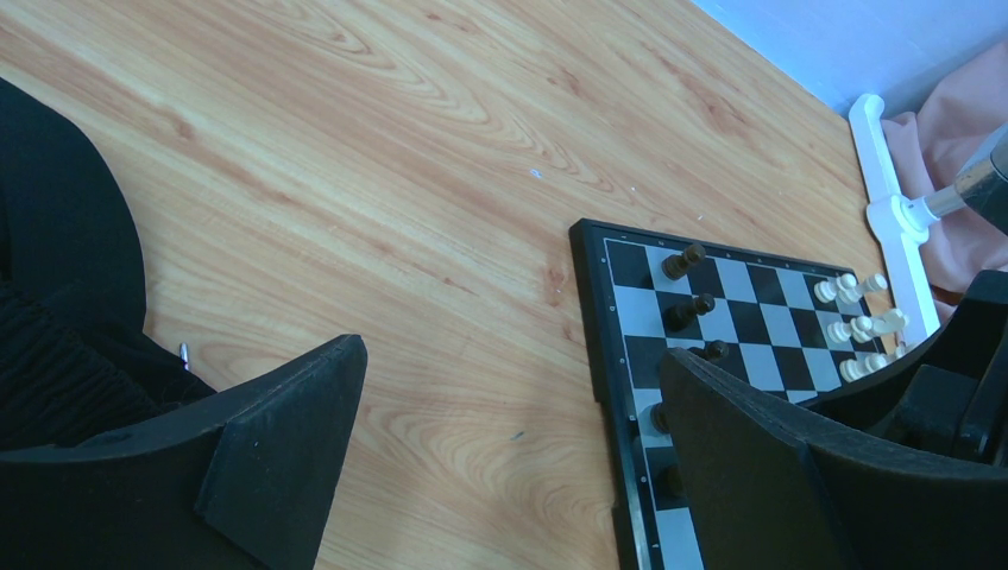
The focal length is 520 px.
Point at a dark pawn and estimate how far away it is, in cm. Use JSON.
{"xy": [676, 264], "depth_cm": 32.6}
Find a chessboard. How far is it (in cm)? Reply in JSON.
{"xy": [768, 320], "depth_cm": 36.0}
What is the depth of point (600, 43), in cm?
43.8
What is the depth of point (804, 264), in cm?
41.0
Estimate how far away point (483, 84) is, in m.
0.353
